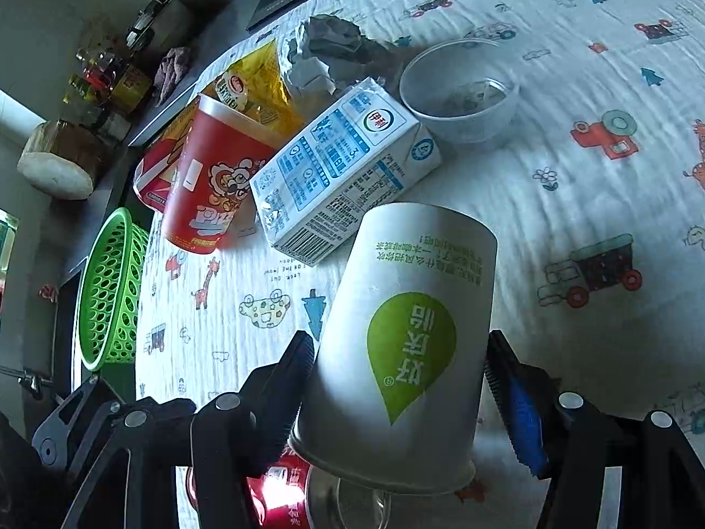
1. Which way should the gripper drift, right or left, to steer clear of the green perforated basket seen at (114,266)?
right
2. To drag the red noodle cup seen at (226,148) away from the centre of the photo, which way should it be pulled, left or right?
left
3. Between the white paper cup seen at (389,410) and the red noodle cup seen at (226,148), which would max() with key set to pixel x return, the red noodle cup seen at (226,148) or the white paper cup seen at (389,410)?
the white paper cup
